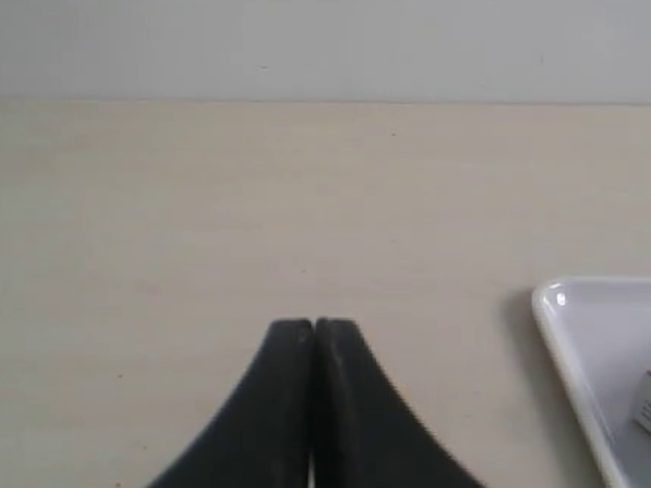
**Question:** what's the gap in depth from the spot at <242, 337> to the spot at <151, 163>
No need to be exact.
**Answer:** 6in

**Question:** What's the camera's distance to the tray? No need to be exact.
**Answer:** 17in

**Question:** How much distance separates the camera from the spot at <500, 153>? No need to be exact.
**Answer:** 24in

